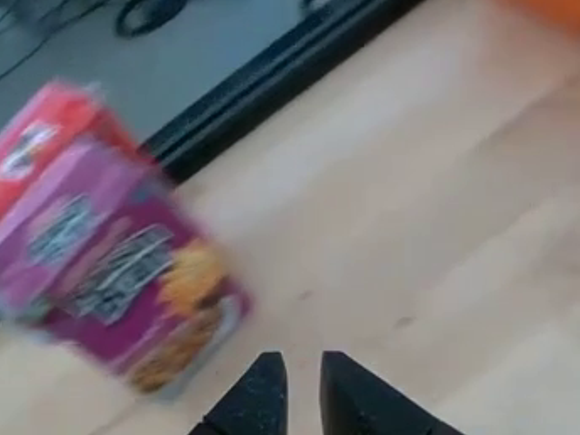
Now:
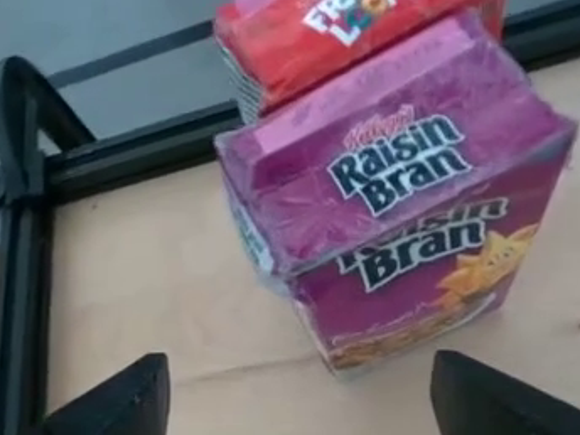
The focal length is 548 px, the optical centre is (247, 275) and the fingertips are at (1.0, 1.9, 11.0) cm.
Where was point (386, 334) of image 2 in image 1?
[155, 349]
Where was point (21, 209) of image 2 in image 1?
out of view
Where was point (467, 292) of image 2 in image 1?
[195, 298]
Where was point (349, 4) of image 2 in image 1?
[19, 156]
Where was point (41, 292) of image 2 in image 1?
out of view
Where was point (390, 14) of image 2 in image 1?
[41, 153]
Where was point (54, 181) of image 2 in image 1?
out of view
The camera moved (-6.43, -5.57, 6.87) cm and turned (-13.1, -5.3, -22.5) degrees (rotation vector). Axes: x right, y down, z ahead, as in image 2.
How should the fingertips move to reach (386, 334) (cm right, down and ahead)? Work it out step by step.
Same point in image 1: (155, 349)
Lens distortion: small
With the camera's turn undone = (155, 349) rotated by (13.1, 5.3, 22.5) degrees = (209, 195)
Shift in x = 209 - 386 = -177 px
Pixels from centre = 209 - 247 = -38 px
Depth = (focal length * move right - pixels from centre * move ahead) / shift = (548 * (-6.43) - (-38) * 6.87) / (-177) = (-3523.64 - (-261.06)) / (-177) = -3262.58 / (-177) = 18.4 cm
Right of the camera = (x - centre x) * depth / focal length = (386 - 247) * 18.4 / 548 = 4.7 cm
Down from the camera = (y - centre y) * depth / focal length = (334 - 275) * 18.4 / 548 = 2.0 cm
Offset = (right, down, depth) - fingertips = (4.7, 2.0, 18.4) - (1.0, 1.9, 11.0) = (3.7, 0.1, 7.4) cm
Would closing now pinch that exact spot? no
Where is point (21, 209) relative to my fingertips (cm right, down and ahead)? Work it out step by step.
Same point in image 1: out of view, so can't triangulate
Depth ≈ 28.8 cm
Right of the camera = (x - centre x) * depth / focal length = (21 - 247) * 28.8 / 548 = -11.9 cm
Down from the camera = (y - centre y) * depth / focal length = (209 - 275) * 28.8 / 548 = -3.5 cm
Offset = (right, down, depth) - fingertips = (-11.9, -3.5, 28.8) - (1.0, 1.9, 11.0) = (-12.9, -5.4, 17.8) cm
Would closing now pinch that exact spot? no
